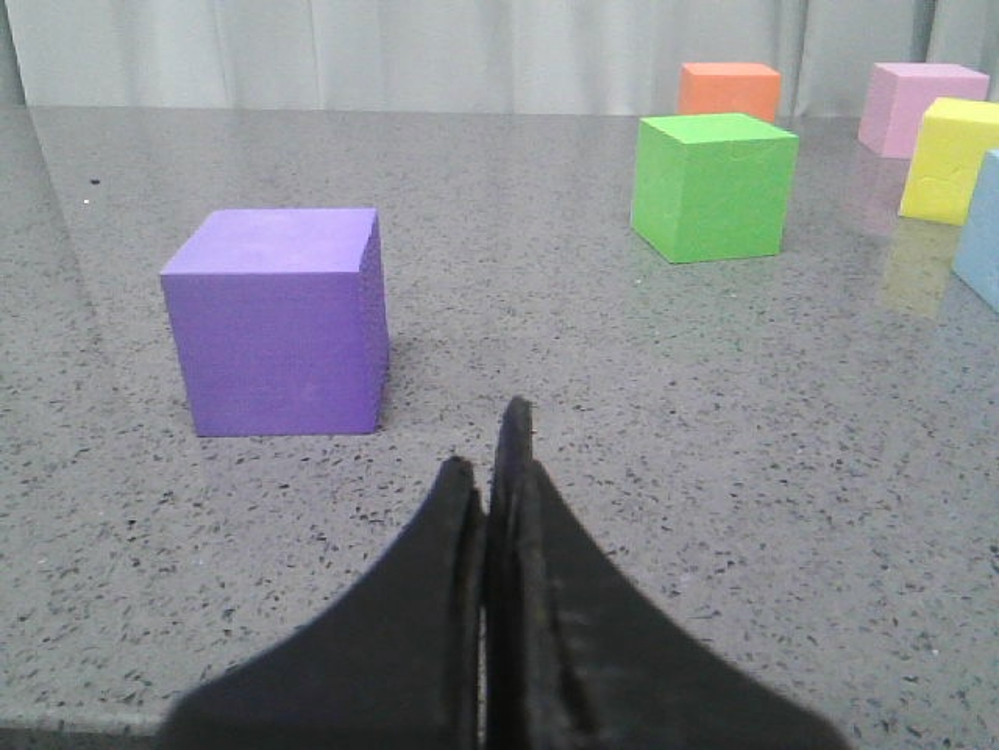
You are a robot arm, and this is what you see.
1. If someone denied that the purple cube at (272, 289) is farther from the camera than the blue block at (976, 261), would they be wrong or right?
right
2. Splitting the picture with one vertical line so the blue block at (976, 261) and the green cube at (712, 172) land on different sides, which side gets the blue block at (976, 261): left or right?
right
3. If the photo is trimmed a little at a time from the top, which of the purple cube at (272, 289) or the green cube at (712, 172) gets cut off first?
the green cube
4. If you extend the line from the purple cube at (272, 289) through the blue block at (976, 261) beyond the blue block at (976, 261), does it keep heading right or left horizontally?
right
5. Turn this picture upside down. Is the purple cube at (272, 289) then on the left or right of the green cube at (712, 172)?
right
